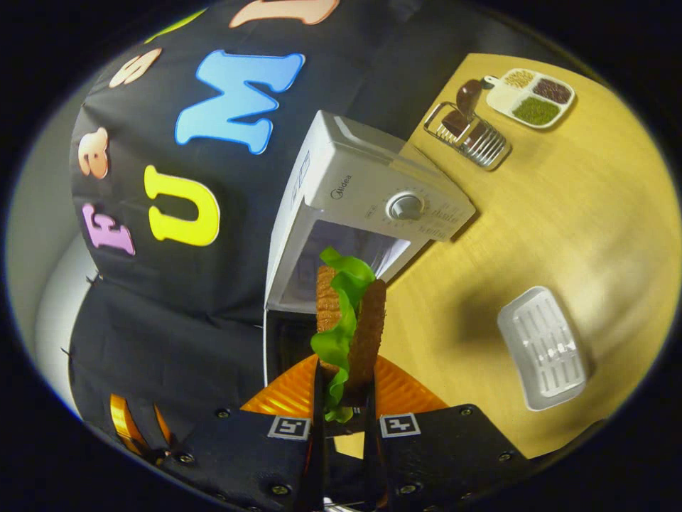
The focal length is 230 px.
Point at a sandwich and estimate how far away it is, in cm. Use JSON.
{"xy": [349, 286], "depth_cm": 12.2}
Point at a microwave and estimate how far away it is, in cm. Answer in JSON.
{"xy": [371, 201], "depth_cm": 24.4}
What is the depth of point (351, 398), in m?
0.101
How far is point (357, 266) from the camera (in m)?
0.130
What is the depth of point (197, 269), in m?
0.767
